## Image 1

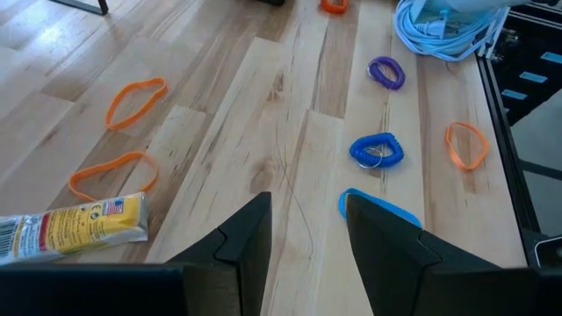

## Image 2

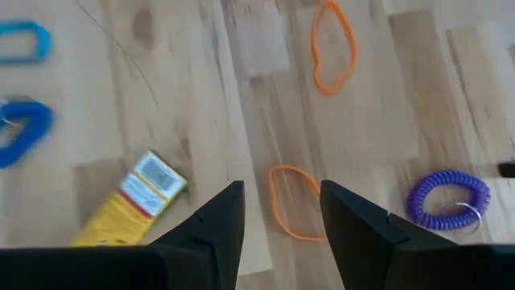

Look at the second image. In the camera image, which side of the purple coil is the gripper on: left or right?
Left.
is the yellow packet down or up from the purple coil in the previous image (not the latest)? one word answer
Down.
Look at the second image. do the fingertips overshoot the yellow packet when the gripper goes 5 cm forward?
No.
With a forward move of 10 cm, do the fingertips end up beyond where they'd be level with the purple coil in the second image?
Yes.
